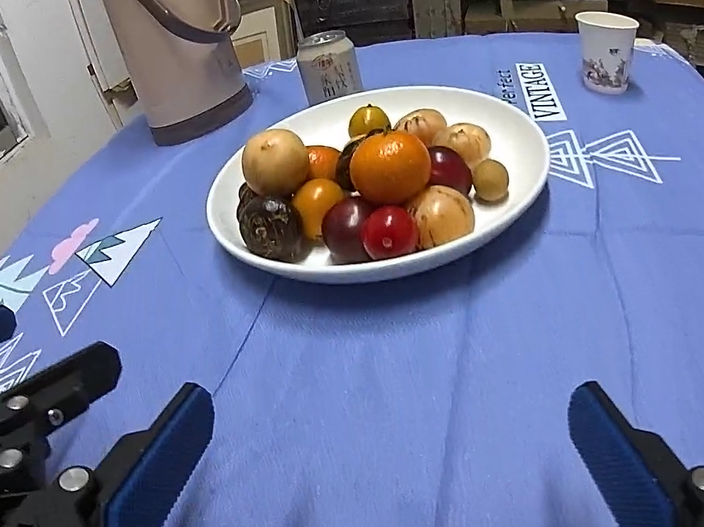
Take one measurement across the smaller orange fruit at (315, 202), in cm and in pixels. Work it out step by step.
True size: about 3.5 cm
Edges: (302, 225), (329, 179)
Size in pixels = sqrt((329 - 302)^2 + (225 - 179)^2) = 53 px
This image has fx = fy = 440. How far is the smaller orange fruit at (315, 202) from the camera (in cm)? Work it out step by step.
Depth = focal length * true size / size in pixels = 440 * 3.5 / 53 = 29.1 cm
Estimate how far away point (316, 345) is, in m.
0.239
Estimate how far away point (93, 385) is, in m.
0.119
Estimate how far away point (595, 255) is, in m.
0.249
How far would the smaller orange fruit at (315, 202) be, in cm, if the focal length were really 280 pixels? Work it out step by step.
Depth = focal length * true size / size in pixels = 280 * 3.5 / 53 = 18.5 cm
